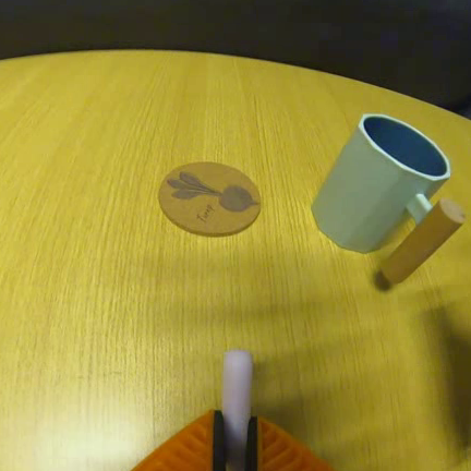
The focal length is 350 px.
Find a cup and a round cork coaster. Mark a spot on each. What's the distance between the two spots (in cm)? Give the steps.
Cup: at (388, 173), depth: about 20.0 cm
Round cork coaster: at (209, 195), depth: about 27.1 cm
Difference across the image: about 12.0 cm
Depth difference = 27.1 - 20.0 = 7.1 cm
Total distance = sqrt(difference across the image^2 + depth difference^2) = sqrt(12.0^2 + 7.1^2) = 13.9 cm
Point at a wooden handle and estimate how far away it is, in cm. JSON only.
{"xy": [442, 219], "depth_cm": 17.5}
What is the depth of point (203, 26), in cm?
36.9
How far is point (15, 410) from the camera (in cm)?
16.3
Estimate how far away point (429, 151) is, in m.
0.22
